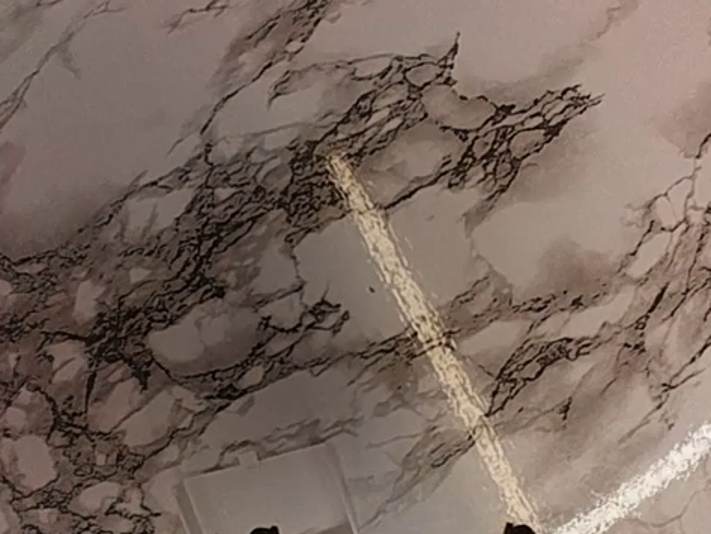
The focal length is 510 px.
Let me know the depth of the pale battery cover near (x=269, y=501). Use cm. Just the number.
15.4
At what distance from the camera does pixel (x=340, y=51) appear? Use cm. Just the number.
17.4
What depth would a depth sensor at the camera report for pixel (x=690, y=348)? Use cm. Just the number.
15.5
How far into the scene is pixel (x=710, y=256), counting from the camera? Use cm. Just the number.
15.9
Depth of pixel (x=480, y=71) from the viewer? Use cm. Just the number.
17.1
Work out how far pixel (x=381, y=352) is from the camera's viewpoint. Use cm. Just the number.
16.0
